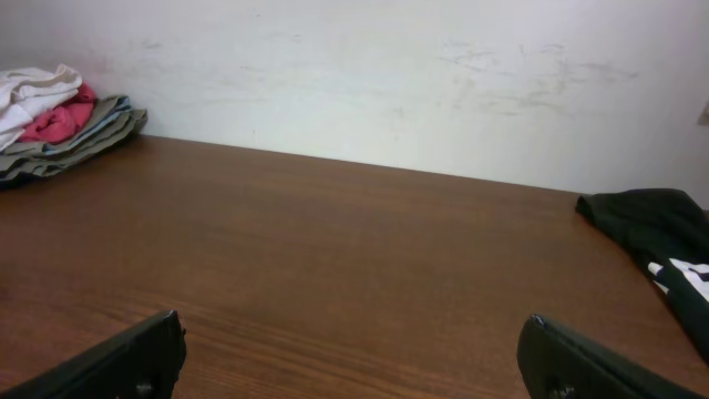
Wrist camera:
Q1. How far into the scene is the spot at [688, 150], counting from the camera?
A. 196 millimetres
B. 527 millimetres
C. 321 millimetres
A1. B

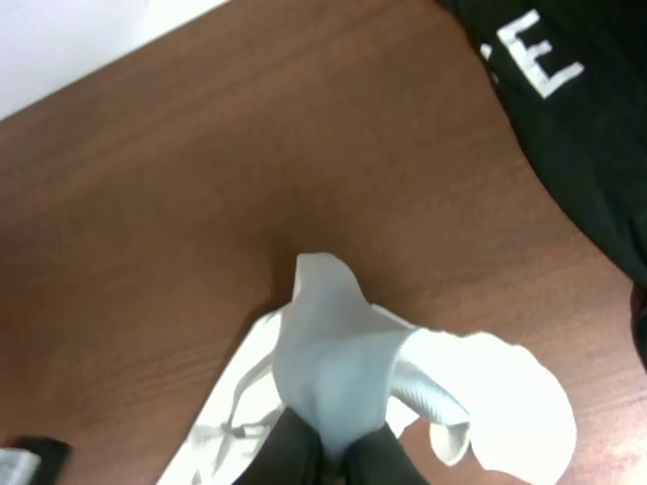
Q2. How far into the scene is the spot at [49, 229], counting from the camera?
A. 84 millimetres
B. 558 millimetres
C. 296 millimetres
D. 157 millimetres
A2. B

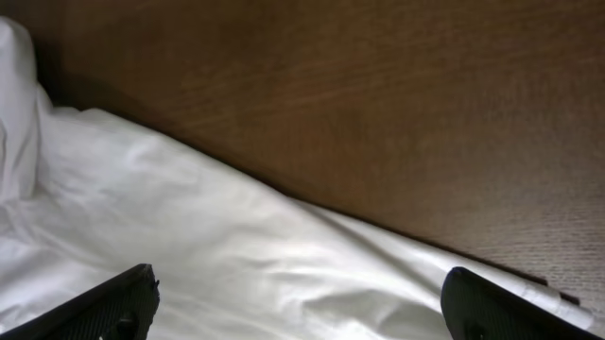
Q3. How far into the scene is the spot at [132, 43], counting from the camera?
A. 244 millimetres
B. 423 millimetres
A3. A

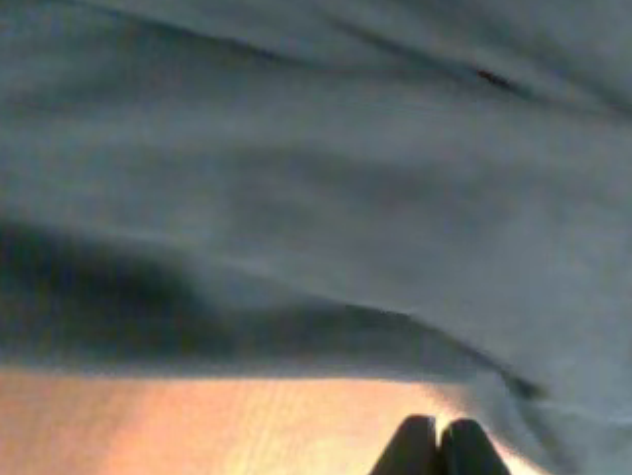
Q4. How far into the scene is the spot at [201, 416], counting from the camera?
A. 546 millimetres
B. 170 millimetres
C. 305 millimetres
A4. B

